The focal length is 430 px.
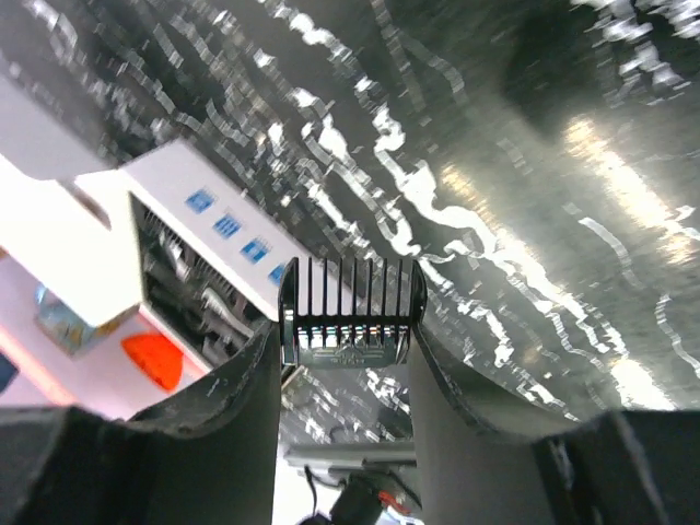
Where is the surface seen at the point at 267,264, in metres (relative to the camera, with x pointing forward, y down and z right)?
(0.330, -0.002, -0.067)

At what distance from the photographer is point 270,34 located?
236 millimetres

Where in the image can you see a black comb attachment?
(350, 312)

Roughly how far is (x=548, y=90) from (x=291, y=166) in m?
0.17

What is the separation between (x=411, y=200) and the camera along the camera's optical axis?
251 millimetres

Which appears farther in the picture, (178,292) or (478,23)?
(178,292)

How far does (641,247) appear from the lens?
0.19 meters

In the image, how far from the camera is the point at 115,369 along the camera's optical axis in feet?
2.15

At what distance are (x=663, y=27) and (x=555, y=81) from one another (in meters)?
0.04

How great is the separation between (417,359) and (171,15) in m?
0.28

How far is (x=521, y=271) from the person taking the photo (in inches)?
9.27

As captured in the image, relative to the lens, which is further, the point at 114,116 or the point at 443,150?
the point at 114,116

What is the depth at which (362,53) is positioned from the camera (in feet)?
0.69

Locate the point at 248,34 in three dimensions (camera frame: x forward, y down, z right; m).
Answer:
(0.246, -0.135, -0.061)

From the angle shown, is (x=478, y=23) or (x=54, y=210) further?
(x=54, y=210)

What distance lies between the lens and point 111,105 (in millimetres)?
394

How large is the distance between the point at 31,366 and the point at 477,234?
22.49 inches

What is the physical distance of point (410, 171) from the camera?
23.8 centimetres
